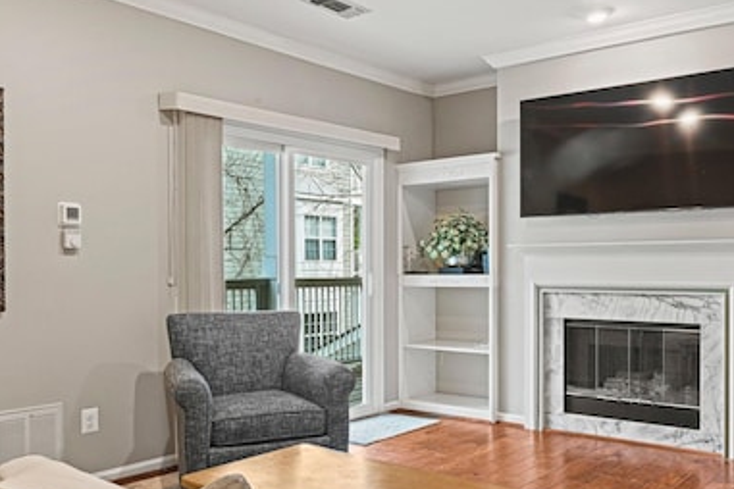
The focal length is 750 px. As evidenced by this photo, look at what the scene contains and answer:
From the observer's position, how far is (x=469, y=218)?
18.6 ft

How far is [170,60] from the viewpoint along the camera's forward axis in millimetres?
4278

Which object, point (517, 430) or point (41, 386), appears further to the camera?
point (517, 430)

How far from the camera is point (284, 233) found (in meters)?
4.94

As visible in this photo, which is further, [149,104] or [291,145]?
[291,145]

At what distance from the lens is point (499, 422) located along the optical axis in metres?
5.25

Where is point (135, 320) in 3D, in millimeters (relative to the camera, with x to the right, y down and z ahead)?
(-1235, 411, 4054)

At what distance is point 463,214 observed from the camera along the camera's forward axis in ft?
18.9

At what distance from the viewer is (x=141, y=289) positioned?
4.08m

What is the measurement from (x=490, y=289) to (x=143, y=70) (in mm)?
2709

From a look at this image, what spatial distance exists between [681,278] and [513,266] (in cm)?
121

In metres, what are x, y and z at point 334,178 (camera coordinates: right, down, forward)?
(-0.23, -0.47, 5.40)

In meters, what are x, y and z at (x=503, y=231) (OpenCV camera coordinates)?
(0.98, -0.09, 5.33)

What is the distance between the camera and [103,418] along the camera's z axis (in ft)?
12.7

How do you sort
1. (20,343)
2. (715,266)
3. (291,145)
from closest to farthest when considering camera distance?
(20,343)
(715,266)
(291,145)

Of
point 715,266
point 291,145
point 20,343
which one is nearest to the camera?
point 20,343

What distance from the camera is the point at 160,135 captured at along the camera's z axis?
420 centimetres

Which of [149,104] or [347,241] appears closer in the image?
[149,104]

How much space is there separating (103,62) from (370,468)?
8.44 ft

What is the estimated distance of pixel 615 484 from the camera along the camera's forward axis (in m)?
3.75

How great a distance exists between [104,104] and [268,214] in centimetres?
128

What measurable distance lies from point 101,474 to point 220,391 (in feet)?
2.39

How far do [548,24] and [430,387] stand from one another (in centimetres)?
297
